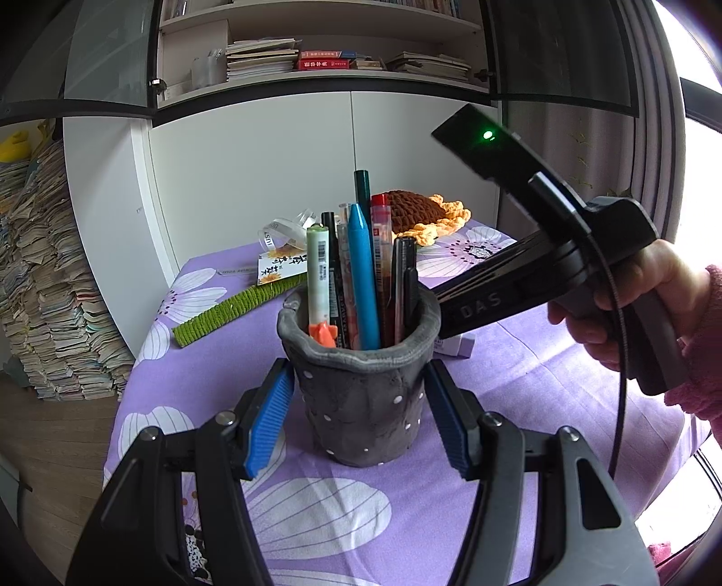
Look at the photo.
How far from the camera would you say the purple flowered tablecloth at (519,397) is? Tell me briefly.

The depth is 0.177 m.

Is the camera more than 0.046 m away from the grey felt pen holder at (366,406)?

Yep.

please estimate depth for the blue pen at (363,280)
Tell me briefly.

I'd say 0.124 m.

How far does the camera sit from the point at (188,454)? Tell me briefly.

Roughly 0.060 m.

Tell me if the point at (234,254) is farther away than the point at (499,364).

Yep.

Which has the larger distance to the camera, the point at (335,112) or the point at (577,418)? Tell me briefly.

The point at (335,112) is deeper.

